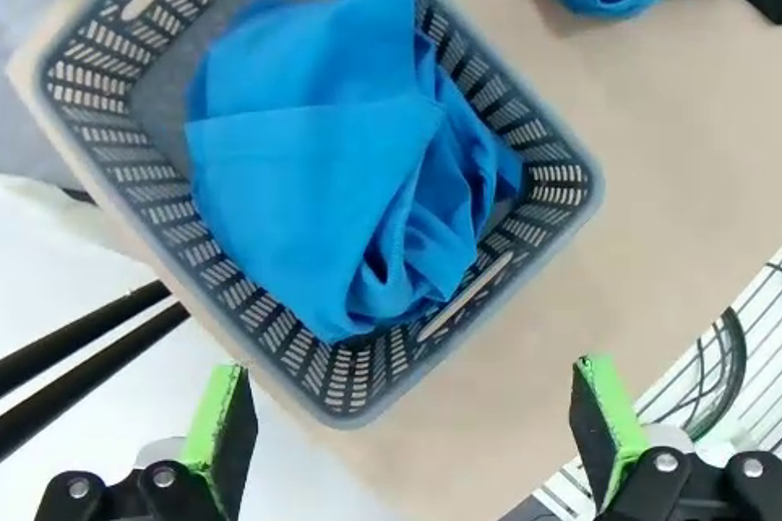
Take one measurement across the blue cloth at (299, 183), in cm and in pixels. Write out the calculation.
True size ≈ 17.4 cm
Edges: (216, 237), (454, 85)
Apparent size = √((454 − 216)² + (237 − 85)²) = 282 px
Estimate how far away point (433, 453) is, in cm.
46.5
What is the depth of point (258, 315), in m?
0.358
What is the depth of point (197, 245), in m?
0.358
